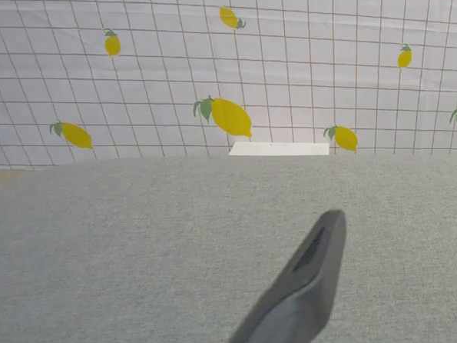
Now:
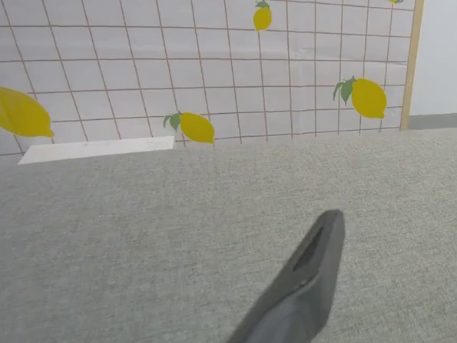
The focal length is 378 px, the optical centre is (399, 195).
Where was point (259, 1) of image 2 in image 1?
[404, 46]
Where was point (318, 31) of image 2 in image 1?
[445, 68]
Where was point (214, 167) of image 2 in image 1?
[396, 166]
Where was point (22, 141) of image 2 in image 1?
[230, 138]
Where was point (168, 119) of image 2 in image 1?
[327, 130]
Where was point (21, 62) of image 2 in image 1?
[241, 84]
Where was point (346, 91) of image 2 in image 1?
out of view
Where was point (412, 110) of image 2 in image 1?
out of view
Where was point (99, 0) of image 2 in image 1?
[296, 44]
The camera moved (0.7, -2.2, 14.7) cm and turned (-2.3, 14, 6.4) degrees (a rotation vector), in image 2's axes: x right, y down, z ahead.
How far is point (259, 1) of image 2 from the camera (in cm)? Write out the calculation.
In image 1: (404, 46)
Lens distortion: small
With the camera's turn undone = (404, 46) rotated by (2.3, -14, -6.4) degrees = (291, 29)
Parallax in x = 291 - 259 = 32 px
Pixels from centre = 291 - 399 = -108 px
Depth = (focal length · move right - pixels from centre · move ahead) / parallax = (378 · 0.7 - (-108) · 14.7) / 32 = (264.6 - (-1587.6)) / 32 = 1852.2 / 32 = 57.9 cm
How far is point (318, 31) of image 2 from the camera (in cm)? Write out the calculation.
In image 1: (445, 68)
Lens distortion: small
With the camera's turn undone = (445, 68) rotated by (2.3, -14, -6.4) degrees = (337, 51)
Parallax in y = 51 - 31 = 20 px
Pixels from centre = 51 - 195 = -144 px
Depth = (focal length · move down - pixels from centre · move ahead) / parallax = (378 · (-2.2) - (-144) · 14.7) / 20 = (-831.6 - (-2116.8)) / 20 = 1285.2 / 20 = 64.3 cm
